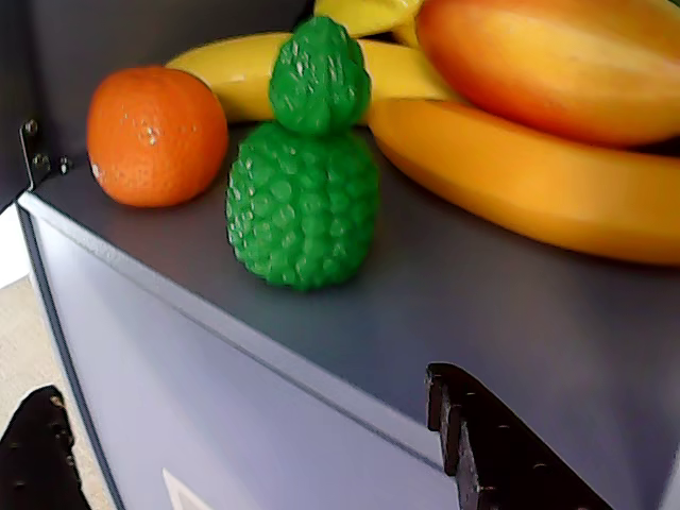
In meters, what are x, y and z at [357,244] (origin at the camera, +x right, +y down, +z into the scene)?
(-0.002, -0.002, 0.181)

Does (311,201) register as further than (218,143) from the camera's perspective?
No

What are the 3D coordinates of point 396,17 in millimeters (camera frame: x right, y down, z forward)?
(13, -96, 283)

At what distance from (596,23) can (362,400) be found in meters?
0.118

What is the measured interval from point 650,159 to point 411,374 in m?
0.089

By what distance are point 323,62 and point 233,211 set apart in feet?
0.154

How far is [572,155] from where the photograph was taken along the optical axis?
0.192m

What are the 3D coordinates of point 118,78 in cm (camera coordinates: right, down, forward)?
(-8.3, -5.9, 23.0)

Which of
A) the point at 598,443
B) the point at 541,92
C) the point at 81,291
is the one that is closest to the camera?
the point at 598,443

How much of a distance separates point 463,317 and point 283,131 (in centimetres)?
6.6

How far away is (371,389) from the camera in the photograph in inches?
6.35

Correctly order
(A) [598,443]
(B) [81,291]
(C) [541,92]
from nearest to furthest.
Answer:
(A) [598,443]
(C) [541,92]
(B) [81,291]

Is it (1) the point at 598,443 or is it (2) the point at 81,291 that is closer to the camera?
(1) the point at 598,443

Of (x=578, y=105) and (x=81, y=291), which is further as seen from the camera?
(x=81, y=291)

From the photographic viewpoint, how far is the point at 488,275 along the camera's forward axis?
194 mm

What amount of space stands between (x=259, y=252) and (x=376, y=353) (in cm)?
4.0

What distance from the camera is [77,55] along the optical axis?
0.865 ft

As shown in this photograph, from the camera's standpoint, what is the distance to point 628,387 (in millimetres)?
156

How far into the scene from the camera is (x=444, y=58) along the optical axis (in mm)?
223

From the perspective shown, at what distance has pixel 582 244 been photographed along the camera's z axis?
192 mm

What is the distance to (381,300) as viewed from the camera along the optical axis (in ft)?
0.618

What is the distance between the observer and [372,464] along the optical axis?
172 millimetres

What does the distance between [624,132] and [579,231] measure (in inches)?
1.31
